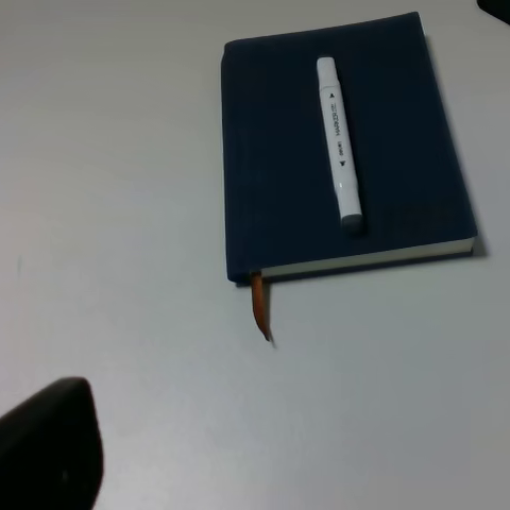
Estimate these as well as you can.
Question: Would a 91 mm slot accommodate the navy notebook located at (284, 228) widthwise? Yes or no?
Answer: No.

Question: Along the viewing direction, how far away is the navy notebook located at (284, 228), in millimeters? Roughly is fine.
Answer: About 404 mm.

